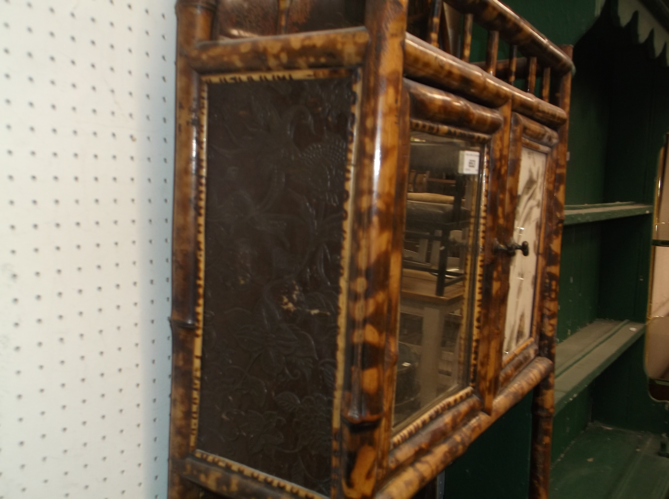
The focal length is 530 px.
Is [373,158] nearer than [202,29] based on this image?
Yes

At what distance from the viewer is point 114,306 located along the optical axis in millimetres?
779

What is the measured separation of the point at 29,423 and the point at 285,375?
34cm

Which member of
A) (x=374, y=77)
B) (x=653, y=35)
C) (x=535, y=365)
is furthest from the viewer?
(x=653, y=35)

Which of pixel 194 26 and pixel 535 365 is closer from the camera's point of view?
pixel 194 26

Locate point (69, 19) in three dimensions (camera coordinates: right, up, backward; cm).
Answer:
(-34, 30, -69)

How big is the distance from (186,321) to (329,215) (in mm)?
284

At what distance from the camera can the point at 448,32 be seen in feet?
4.03

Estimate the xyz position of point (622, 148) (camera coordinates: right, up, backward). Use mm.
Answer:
(1325, 466, -2443)

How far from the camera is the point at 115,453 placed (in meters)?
0.81

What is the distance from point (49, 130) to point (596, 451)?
229cm

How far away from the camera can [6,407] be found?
0.66 m

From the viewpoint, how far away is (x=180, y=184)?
0.76m

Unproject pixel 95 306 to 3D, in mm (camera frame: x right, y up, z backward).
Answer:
(-339, -80, -752)

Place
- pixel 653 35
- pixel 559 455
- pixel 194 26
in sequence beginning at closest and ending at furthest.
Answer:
pixel 194 26 < pixel 653 35 < pixel 559 455

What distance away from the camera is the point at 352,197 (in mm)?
627

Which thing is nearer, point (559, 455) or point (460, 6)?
point (460, 6)

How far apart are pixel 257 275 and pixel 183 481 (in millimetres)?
356

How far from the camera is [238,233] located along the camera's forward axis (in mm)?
738

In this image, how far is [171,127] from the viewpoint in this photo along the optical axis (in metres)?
0.83

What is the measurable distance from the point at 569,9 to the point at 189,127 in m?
1.02

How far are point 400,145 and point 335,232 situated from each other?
131mm

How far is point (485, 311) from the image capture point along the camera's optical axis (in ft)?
3.03
